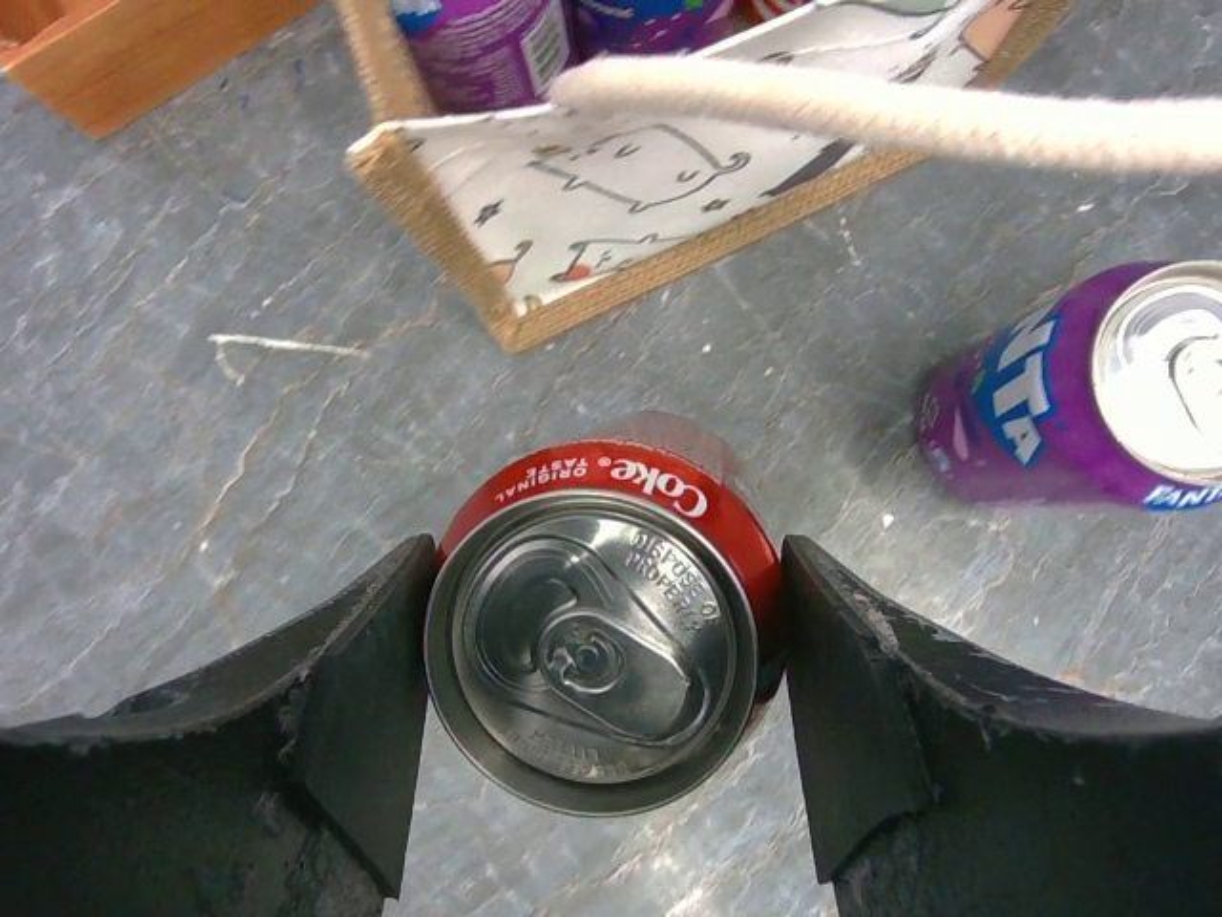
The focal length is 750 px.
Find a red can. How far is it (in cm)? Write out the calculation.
Location: (604, 625)
Opposite edges: (535, 452), (673, 796)
Span in pixels = √((673 - 535)² + (796 - 452)²) = 371 px
True span ≈ 6.0 cm
Depth = focal length · true span / span in pixels = 750 · 6.0 / 371 = 12.1 cm
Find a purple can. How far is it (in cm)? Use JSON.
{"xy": [1089, 402], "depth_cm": 17.8}
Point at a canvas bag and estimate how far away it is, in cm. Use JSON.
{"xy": [554, 211], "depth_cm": 23.2}
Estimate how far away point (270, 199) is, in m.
0.314
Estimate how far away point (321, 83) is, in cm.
31.8
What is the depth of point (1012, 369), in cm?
20.4
